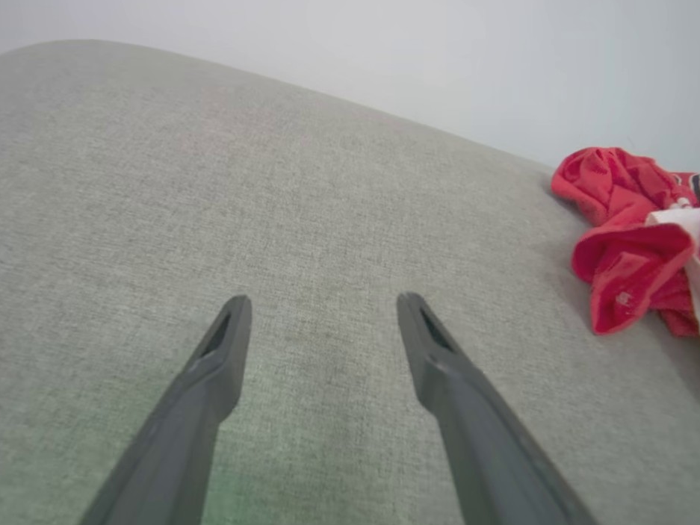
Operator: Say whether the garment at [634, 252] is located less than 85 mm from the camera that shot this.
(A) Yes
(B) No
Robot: (B)
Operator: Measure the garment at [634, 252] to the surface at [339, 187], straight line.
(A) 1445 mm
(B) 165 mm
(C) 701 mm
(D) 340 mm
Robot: (B)
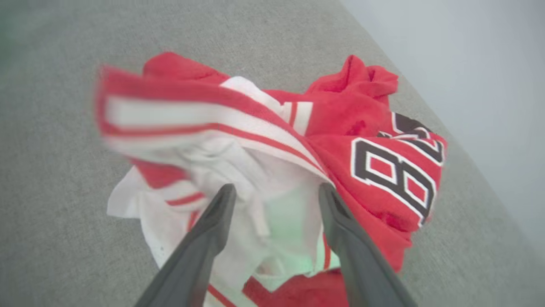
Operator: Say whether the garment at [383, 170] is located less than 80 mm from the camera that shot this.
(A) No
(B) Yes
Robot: (A)
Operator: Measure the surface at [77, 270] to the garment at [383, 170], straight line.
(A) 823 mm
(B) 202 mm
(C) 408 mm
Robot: (B)
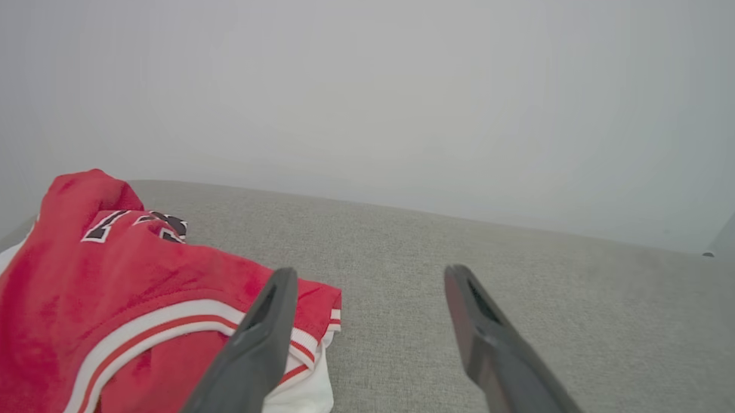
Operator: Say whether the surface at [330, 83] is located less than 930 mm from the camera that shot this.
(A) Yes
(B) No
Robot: (A)
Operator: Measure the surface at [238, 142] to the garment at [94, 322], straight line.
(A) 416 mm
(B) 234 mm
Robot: (A)
